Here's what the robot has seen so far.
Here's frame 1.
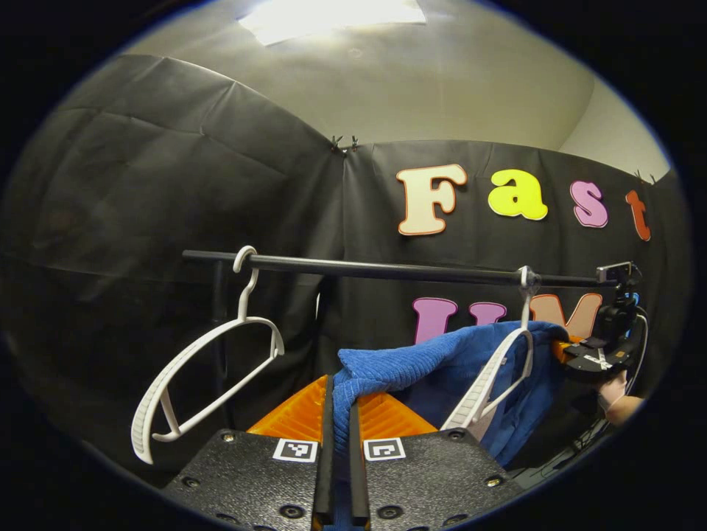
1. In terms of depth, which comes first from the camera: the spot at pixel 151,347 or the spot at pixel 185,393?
spot at pixel 151,347
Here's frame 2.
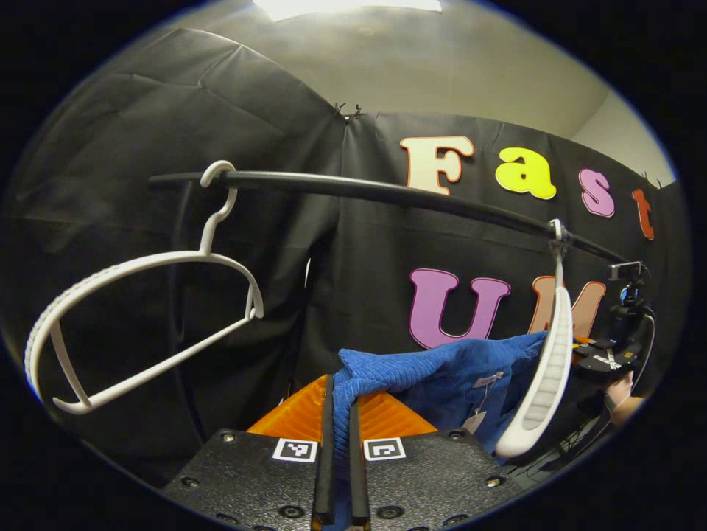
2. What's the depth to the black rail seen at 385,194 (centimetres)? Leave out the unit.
17.1
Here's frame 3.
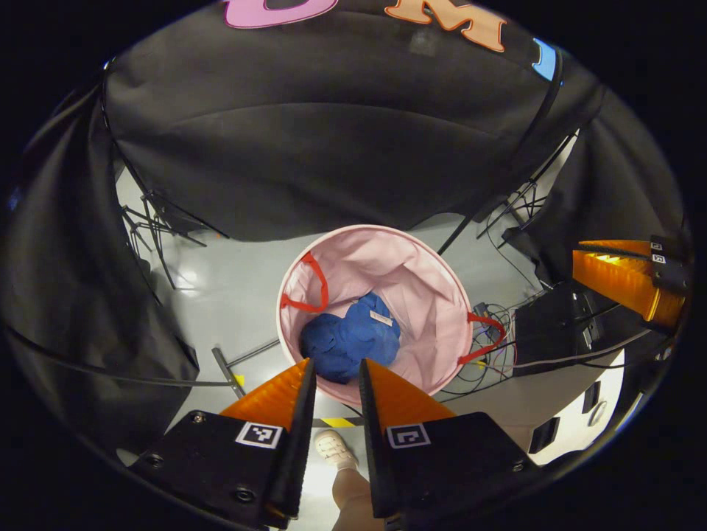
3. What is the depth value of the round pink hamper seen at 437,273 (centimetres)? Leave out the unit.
41.5
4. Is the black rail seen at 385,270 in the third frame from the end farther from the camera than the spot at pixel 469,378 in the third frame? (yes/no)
No
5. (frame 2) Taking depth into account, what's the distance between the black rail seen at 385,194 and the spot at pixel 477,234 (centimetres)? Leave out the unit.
59.2
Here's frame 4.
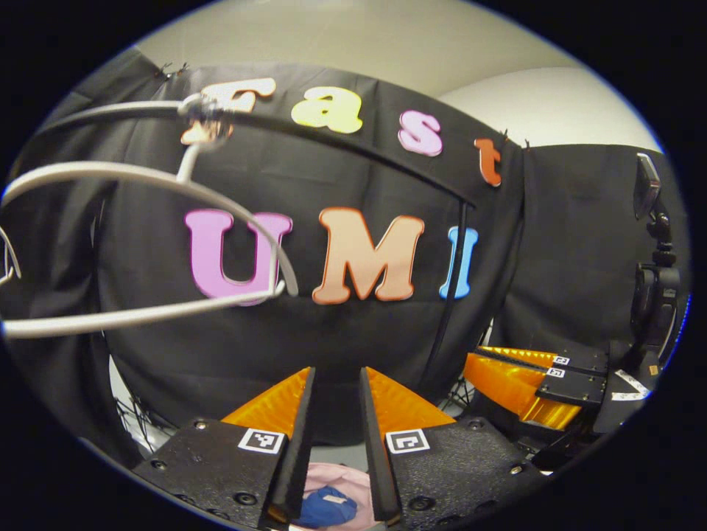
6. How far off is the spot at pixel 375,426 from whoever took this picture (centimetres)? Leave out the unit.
7.7
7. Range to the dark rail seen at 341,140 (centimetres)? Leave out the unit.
20.3
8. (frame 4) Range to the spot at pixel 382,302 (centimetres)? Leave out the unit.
70.3
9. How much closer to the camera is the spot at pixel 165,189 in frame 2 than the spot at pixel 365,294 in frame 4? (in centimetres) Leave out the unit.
50.3
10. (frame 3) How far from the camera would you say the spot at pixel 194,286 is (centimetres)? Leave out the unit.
75.2
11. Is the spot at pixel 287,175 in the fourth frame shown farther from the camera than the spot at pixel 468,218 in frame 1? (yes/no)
No
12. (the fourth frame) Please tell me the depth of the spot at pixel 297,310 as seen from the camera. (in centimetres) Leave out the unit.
62.8
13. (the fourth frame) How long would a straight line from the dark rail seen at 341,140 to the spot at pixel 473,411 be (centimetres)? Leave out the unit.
108.4
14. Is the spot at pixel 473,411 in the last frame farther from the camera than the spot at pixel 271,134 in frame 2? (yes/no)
Yes
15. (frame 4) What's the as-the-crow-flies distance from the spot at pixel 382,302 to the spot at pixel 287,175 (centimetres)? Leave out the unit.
49.7
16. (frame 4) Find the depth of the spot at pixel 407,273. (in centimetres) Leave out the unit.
69.9
